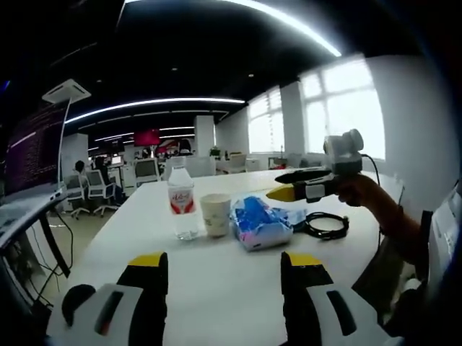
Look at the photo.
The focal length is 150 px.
Q1. What width must the gripper clear to close on the bottle @ <180, 183> (cm)?
A1. 4.8cm

Q2. With the gripper opened to 2cm, will the paper cup fit between the fingers? Reply YES or NO.
A2. NO

